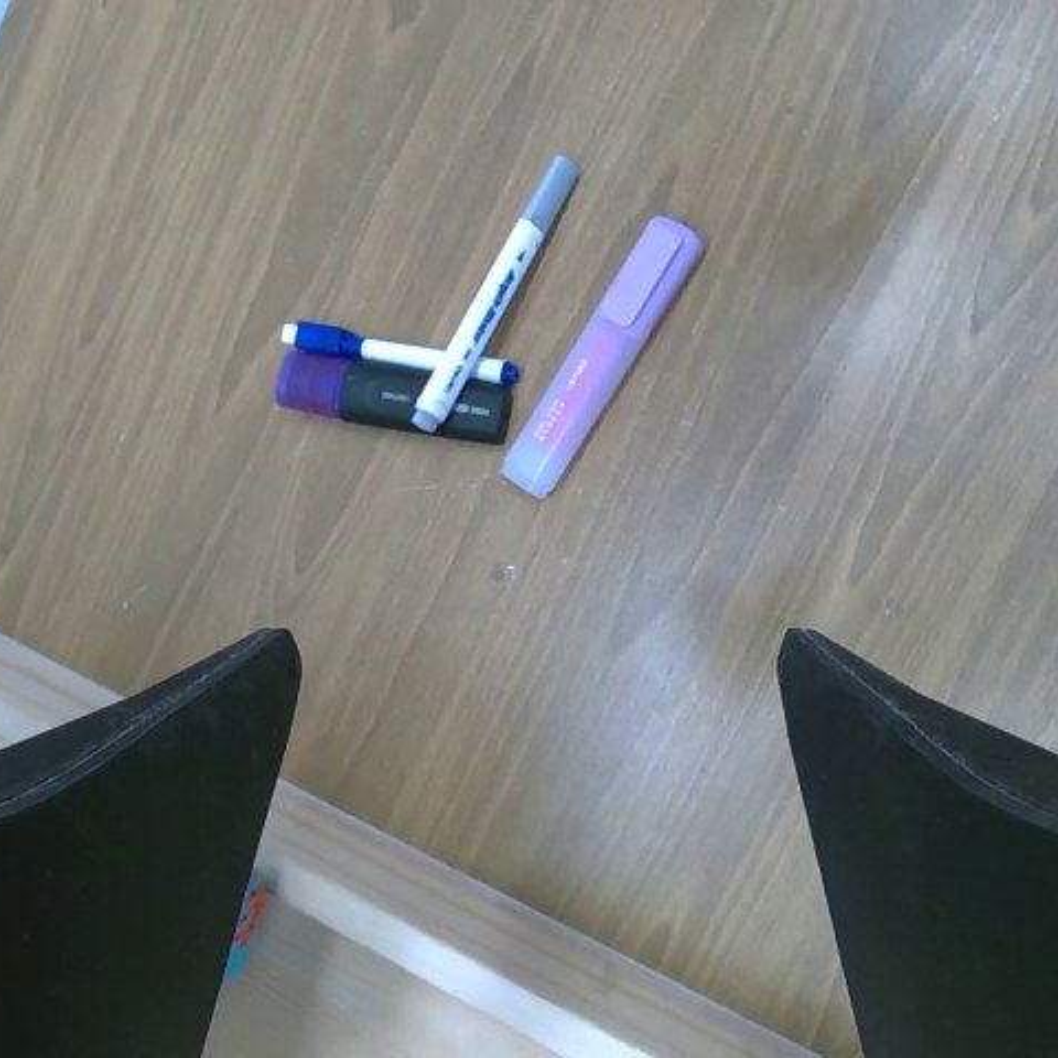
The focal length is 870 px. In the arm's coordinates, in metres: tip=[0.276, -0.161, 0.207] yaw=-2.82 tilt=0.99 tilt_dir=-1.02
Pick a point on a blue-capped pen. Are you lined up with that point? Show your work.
Blue-capped pen: at (329, 340)
Where the gripper would land if lowered vertically: (723, 624)
Offset right in the image ≈ -0.166 m
Offset up in the image ≈ 0.122 m
Image right, in the arm's axes = (cos(yaw), sin(yaw)) = (cos(-2.82), sin(-2.82)) = (-0.949, -0.316)
Image up, in the arm's axes = (-sin(yaw), cos(yaw)) = (0.316, -0.949)
Move = offset right × image right + offset up × image up = -0.166 × (-0.949, -0.316) + 0.122 × (0.316, -0.949) = (0.196, -0.063) m
Goal = tip + move = (0.276, -0.161) + (0.196, -0.063) = (0.472, -0.224) m
Distance to move = √(0.196² + (-0.063)²) = 0.206 m
Lined up (within 0.02 m)? 0.206 ≥ 0.02, so no
